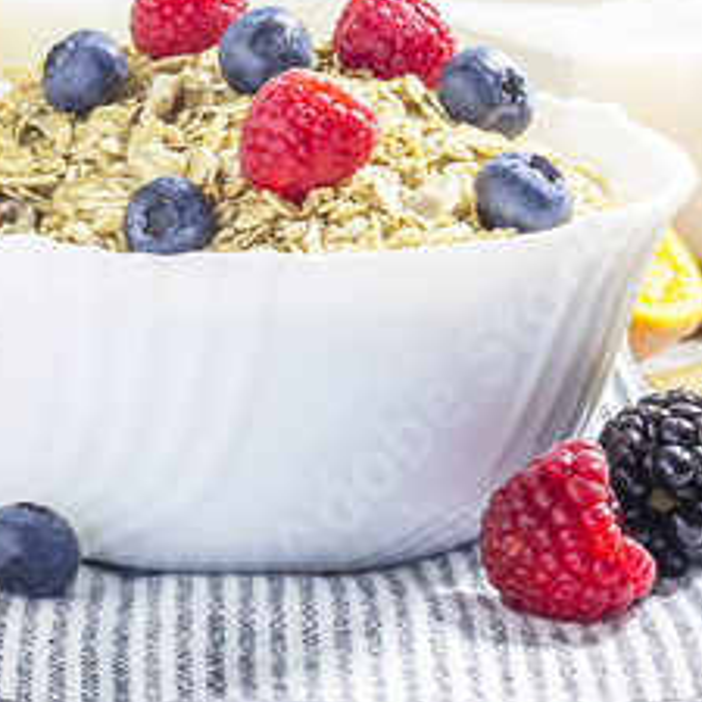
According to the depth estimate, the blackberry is 46.3 cm from the camera.
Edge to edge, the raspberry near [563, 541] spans 2.1 cm.
